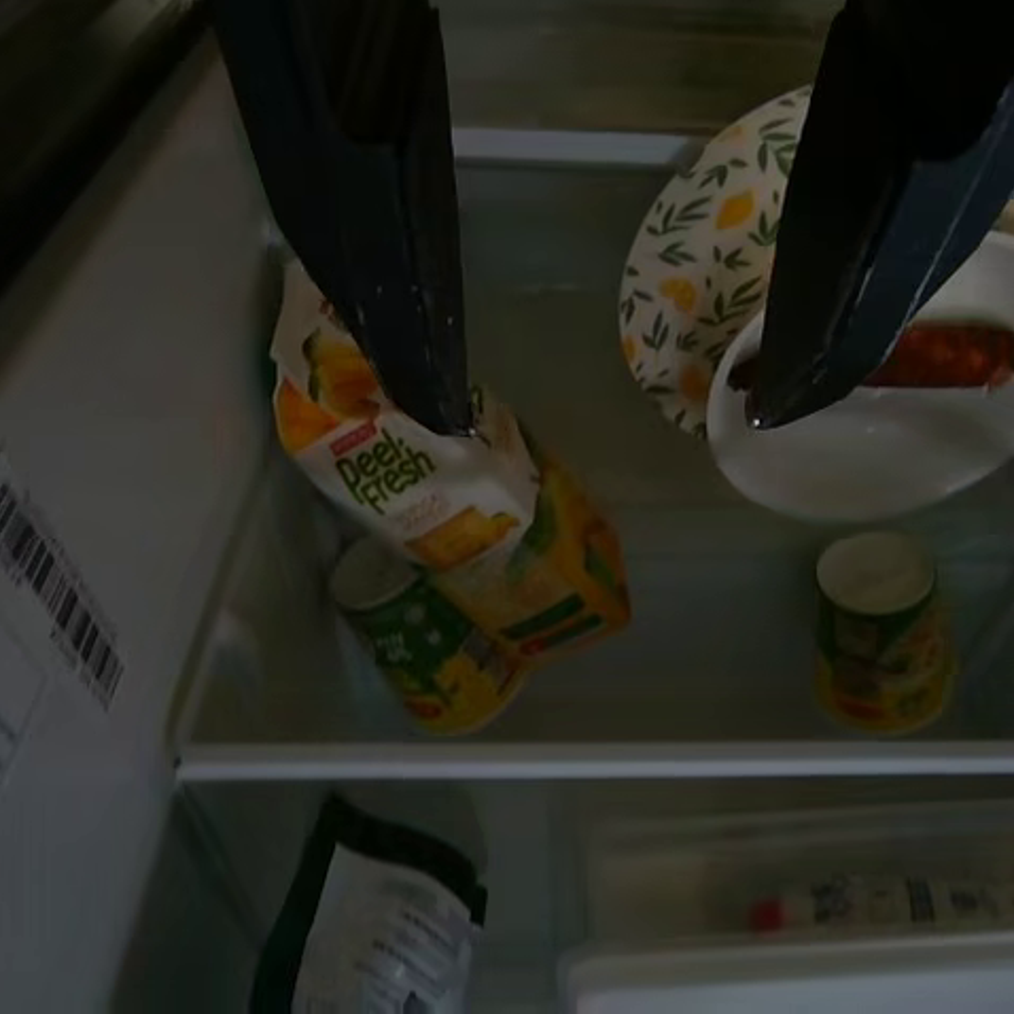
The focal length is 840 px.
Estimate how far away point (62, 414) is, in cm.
14.3
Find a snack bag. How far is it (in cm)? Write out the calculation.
Pixel: (508, 537)
Endpoints: (377, 536), (495, 400)
Apparent span = sqrt((495 - 377)**2 + (536 - 400)**2) = 180 px
Real span ~ 5.8 cm
Distance = focal length * real span / apparent span = 840 * 5.8 / 180 = 27.1 cm
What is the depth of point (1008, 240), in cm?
25.4
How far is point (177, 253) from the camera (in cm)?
18.7
